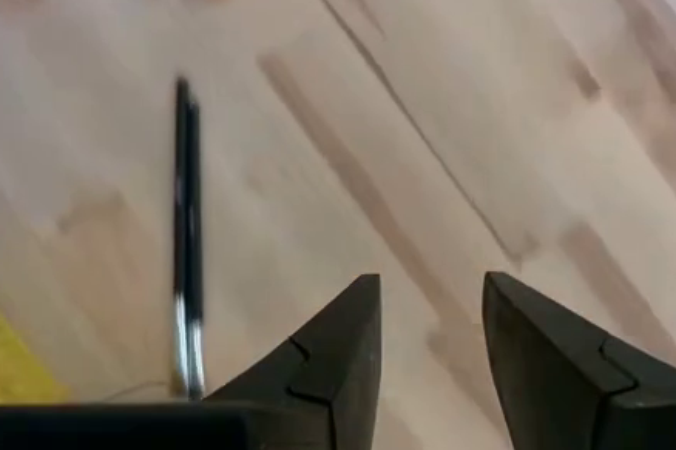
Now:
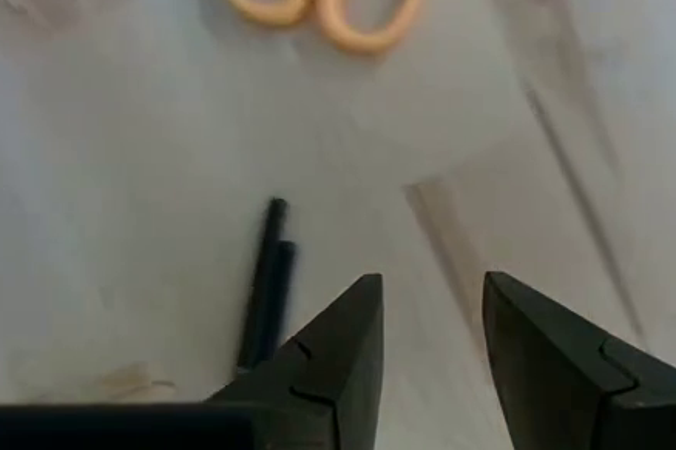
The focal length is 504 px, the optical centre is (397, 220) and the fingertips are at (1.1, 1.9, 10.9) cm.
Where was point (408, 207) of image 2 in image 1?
[261, 72]
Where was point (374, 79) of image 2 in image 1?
[225, 1]
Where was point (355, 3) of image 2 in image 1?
out of view
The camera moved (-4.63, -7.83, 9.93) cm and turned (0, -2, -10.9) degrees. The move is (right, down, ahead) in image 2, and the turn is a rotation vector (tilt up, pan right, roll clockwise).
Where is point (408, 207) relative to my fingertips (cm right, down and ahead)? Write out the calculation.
Match in image 1: (261, 72)
Lens distortion: small
Without the rotation = (261, 72) rotated by (0, 2, 10.9) degrees = (310, 52)
Disparity in y = 52 - 207 = -155 px
Pixels from centre = 52 - 220 = -168 px
Depth = (focal length * move down - pixels from centre * move ahead) / disparity = (504 * (-7.83) - (-168) * 9.93) / (-155) = (-3946.32 - (-1668.24)) / (-155) = -2278.08 / (-155) = 14.7 cm
Right of the camera = (x - centre x) * depth / focal length = (408 - 397) * 14.7 / 504 = 0.3 cm
Down from the camera = (y - centre y) * depth / focal length = (207 - 220) * 14.7 / 504 = -0.4 cm
From the fingertips = (right, down, depth) - fingertips = (0.3, -0.4, 14.7) - (1.1, 1.9, 10.9) = (-0.8, -2.3, 3.8) cm
Is that point where the fingertips would close? no
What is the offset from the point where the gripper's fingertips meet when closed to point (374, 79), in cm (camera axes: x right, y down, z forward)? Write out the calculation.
Match in image 1: (225, 1)
Lens distortion: small
Without the rotation = (225, 1) rotated by (0, 2, 10.9) degrees = (288, -24)
Disparity in y = -24 - 79 = -103 px
Pixels from centre = -24 - 220 = -244 px
Depth = (focal length * move down - pixels from centre * move ahead) / disparity = (504 * (-7.83) - (-244) * 9.93) / (-103) = (-3946.32 - (-2422.92)) / (-103) = -1523.4 / (-103) = 14.8 cm
Right of the camera = (x - centre x) * depth / focal length = (374 - 397) * 14.8 / 504 = -0.7 cm
Down from the camera = (y - centre y) * depth / focal length = (79 - 220) * 14.8 / 504 = -4.1 cm
From the fingertips = (right, down, depth) - fingertips = (-0.7, -4.1, 14.8) - (1.1, 1.9, 10.9) = (-1.8, -6.0, 3.9) cm
Is that point where the fingertips would close? no
